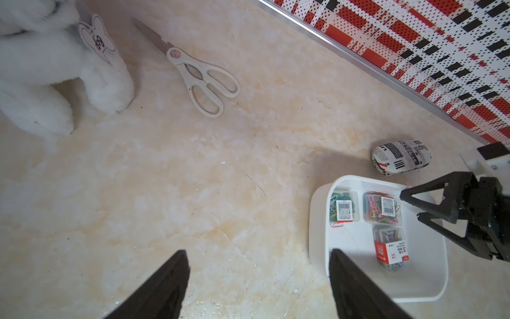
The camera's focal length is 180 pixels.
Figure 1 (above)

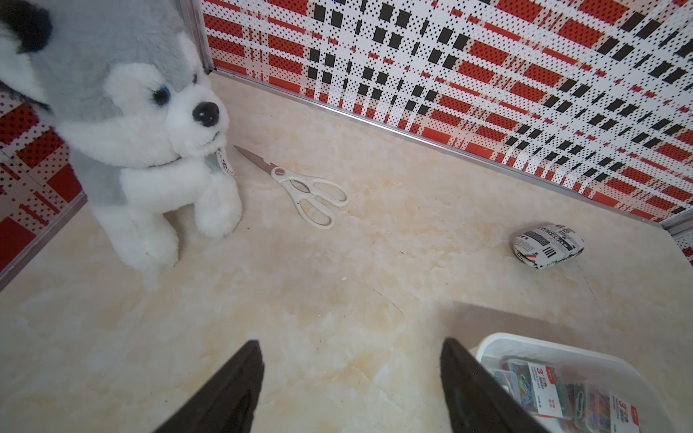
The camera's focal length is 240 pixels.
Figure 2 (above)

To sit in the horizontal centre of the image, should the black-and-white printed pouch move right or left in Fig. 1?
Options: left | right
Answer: left
